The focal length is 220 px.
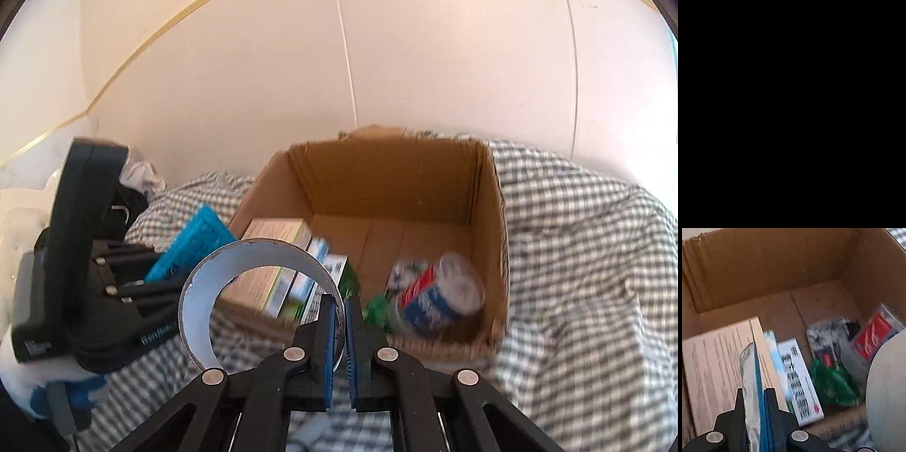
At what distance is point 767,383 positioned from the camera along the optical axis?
16.2 cm

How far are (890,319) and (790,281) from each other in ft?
0.58

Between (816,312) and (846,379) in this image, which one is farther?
(816,312)

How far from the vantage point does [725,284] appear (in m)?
0.29

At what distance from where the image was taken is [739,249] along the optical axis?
0.806ft

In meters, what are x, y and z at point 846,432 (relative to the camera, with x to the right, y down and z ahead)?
(0.074, 0.121, 0.265)

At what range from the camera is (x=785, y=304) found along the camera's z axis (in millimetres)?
347

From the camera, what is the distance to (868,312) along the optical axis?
1.103 ft

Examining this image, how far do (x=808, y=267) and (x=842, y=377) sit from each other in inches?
6.89

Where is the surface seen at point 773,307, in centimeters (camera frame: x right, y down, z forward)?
(-3.2, -5.1, 34.1)

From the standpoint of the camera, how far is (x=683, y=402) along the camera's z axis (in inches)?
5.62

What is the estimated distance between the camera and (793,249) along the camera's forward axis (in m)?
0.28

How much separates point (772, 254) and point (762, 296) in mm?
87

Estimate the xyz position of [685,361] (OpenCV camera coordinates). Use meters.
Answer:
(-0.090, 0.019, 0.165)

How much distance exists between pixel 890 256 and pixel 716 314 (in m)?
0.27

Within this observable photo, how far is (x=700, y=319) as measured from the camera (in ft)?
1.03

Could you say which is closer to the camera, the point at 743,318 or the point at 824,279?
the point at 743,318

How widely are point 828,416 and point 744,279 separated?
0.724 ft

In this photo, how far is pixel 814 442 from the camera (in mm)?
77

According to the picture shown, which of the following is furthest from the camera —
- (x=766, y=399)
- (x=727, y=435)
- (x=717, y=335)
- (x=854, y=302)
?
(x=854, y=302)

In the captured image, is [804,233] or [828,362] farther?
[828,362]

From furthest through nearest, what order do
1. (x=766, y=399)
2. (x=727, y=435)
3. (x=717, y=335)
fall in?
(x=717, y=335) → (x=766, y=399) → (x=727, y=435)

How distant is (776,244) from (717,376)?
188 millimetres
